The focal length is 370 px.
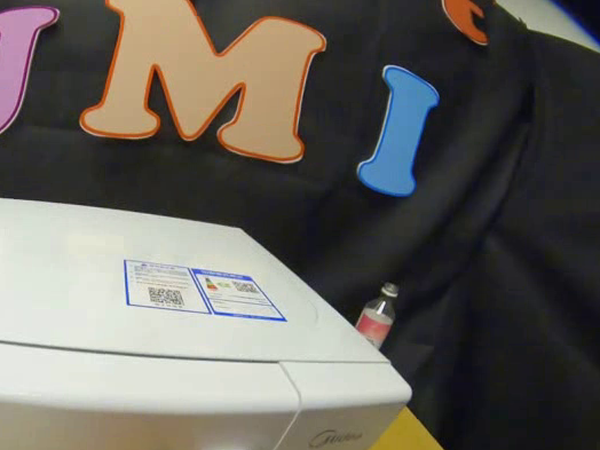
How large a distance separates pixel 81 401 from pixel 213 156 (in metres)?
0.52

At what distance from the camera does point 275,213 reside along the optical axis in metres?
0.62

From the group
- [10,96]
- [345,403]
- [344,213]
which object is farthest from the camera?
[344,213]

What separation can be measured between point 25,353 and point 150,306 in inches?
2.58

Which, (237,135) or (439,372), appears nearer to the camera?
(237,135)

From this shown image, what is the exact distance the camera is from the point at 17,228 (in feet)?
0.62

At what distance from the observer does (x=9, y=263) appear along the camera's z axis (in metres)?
0.14

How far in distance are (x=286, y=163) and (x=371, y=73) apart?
0.28 metres

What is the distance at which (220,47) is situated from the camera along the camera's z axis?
524mm

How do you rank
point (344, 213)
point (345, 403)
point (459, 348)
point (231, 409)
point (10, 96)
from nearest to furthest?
point (231, 409), point (345, 403), point (10, 96), point (344, 213), point (459, 348)

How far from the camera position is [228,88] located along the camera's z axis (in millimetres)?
540

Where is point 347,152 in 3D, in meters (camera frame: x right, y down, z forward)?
(0.092, -0.147, 0.650)

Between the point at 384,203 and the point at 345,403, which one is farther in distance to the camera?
the point at 384,203

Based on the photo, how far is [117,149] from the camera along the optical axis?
0.50 m

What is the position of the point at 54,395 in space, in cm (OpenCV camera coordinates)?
(-6.9, 5.6, 7.7)

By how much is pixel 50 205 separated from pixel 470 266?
83.4cm

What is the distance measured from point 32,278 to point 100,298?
0.121 feet

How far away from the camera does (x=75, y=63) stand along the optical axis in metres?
0.44

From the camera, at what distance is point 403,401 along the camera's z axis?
6.14 inches

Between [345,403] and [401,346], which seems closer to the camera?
[345,403]

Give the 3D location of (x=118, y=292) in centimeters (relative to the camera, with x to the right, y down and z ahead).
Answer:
(-8.3, 3.4, 15.1)

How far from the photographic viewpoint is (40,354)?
89 mm

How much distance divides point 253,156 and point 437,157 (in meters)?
0.40
